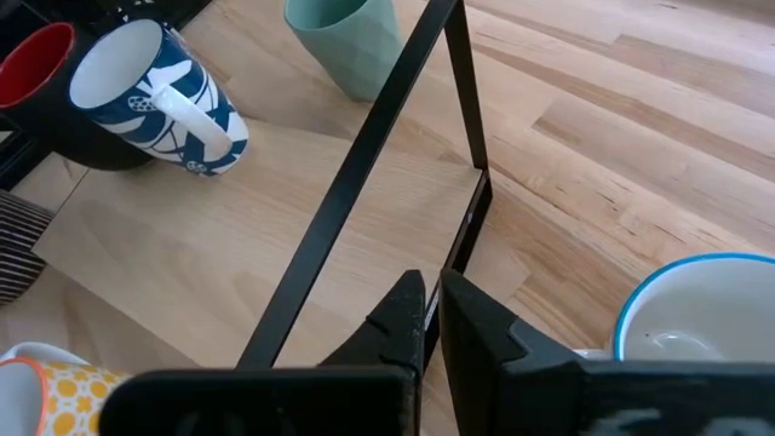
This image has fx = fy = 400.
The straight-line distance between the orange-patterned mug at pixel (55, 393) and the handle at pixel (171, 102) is 19.6cm.
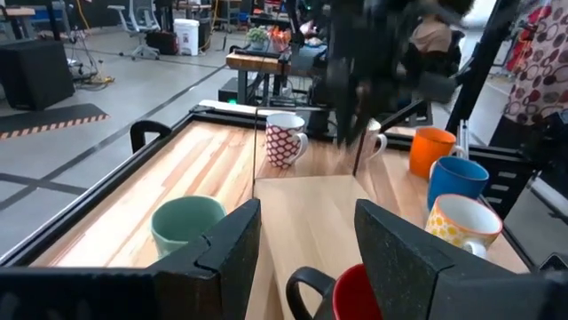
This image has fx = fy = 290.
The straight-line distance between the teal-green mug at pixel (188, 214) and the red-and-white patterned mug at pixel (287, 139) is 29.0cm.
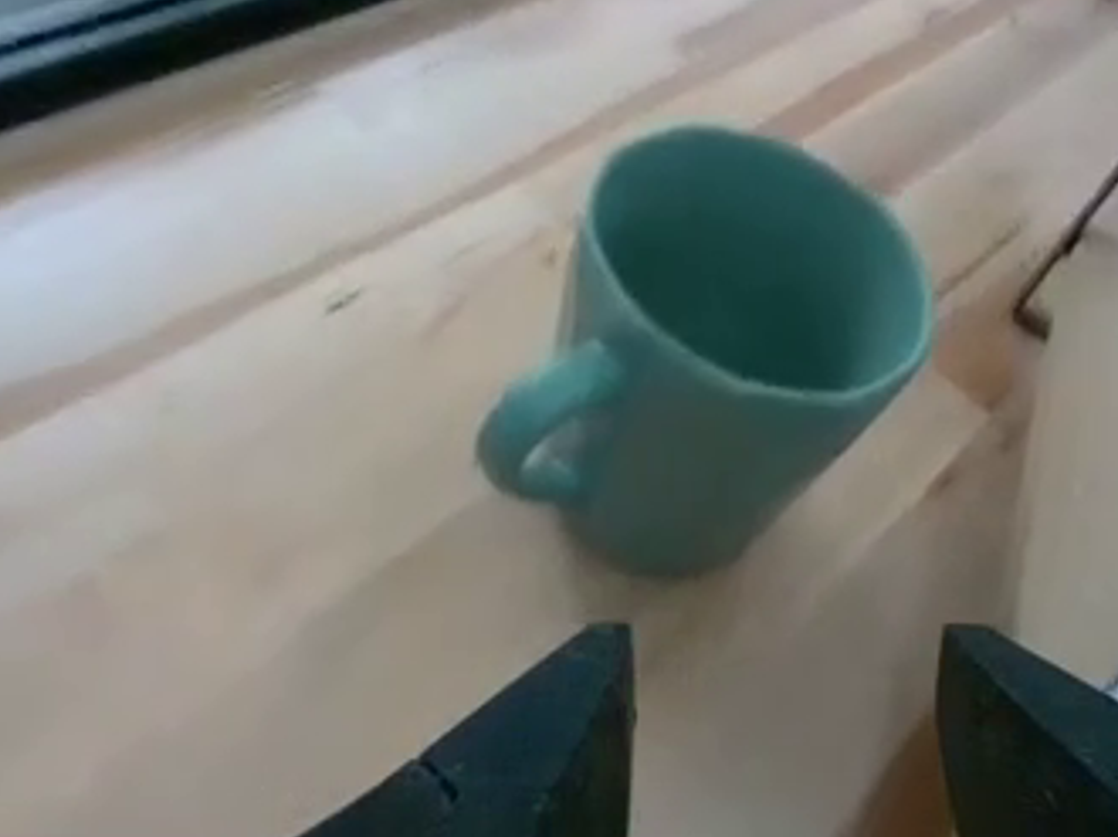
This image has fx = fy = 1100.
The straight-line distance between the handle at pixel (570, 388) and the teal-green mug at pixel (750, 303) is 9.6cm.
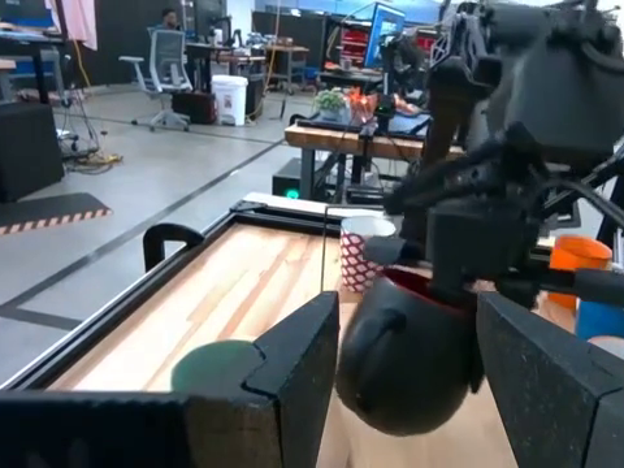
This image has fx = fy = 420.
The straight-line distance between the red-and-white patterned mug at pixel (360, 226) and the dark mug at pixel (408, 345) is 37.9cm.
